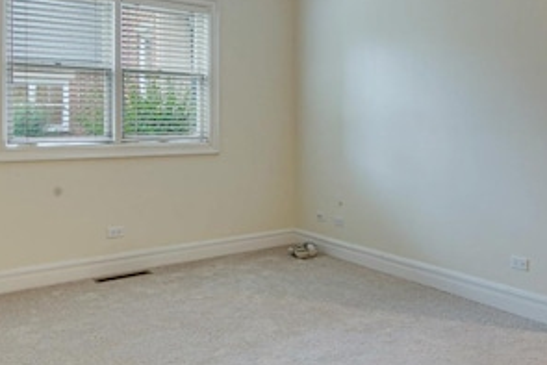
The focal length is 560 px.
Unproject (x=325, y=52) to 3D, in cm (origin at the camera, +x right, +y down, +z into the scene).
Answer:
(49, -122, 514)

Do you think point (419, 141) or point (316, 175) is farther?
point (316, 175)

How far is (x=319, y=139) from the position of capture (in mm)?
5305

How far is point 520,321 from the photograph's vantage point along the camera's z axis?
3309mm

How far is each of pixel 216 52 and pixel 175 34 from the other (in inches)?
15.2

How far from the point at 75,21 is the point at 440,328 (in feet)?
11.7

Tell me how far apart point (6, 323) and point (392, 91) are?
2990 millimetres

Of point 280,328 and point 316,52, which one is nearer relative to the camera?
point 280,328

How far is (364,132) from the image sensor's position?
185 inches

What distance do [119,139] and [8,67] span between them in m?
0.95

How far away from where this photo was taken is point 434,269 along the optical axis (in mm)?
4030

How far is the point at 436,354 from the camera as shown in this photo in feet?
9.65

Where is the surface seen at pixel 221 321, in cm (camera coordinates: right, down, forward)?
(-28, 83, 366)

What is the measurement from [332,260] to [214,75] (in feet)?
6.51

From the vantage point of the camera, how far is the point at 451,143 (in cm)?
382

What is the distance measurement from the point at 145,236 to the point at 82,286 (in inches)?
25.2

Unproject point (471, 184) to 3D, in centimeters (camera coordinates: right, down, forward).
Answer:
(136, 2, 368)

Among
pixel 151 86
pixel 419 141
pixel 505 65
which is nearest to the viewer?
pixel 505 65

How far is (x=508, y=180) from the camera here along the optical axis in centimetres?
340

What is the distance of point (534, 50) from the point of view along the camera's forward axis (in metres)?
3.14

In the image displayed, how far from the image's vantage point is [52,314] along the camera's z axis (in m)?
3.98

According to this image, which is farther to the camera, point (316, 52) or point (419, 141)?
point (316, 52)

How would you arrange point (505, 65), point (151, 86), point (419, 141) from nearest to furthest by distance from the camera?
point (505, 65) < point (419, 141) < point (151, 86)
